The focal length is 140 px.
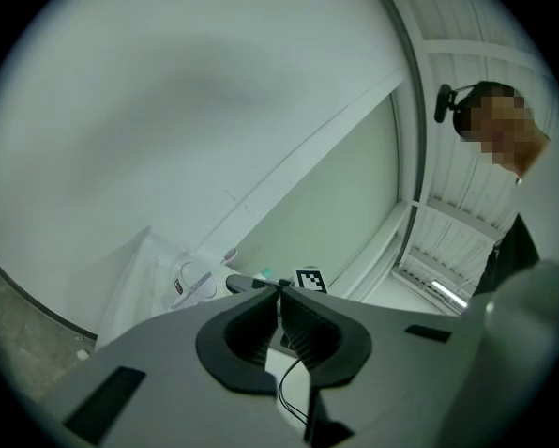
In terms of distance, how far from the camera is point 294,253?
88.5 cm

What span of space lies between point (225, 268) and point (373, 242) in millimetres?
1779

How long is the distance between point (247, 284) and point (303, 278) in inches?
3.92

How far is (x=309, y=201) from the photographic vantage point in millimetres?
759

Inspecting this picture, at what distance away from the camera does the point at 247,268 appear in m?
0.737

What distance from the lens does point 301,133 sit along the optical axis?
14.92 inches

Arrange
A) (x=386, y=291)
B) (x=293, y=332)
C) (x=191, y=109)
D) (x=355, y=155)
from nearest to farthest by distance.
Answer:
1. (x=293, y=332)
2. (x=191, y=109)
3. (x=355, y=155)
4. (x=386, y=291)

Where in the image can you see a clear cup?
[192, 279]

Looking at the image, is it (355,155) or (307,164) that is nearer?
(307,164)

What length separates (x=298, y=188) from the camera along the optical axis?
0.679 metres

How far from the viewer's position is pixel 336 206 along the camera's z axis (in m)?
0.905

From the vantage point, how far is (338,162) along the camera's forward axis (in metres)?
0.743

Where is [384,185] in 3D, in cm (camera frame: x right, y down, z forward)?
(104.0, -38.1, 119.5)

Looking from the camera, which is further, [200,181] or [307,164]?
[307,164]

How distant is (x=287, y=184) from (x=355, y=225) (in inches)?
39.44

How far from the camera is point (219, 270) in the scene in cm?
41.2

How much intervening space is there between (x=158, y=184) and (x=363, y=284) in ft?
9.443

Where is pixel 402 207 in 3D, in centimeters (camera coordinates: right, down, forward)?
(167.4, -22.5, 155.9)
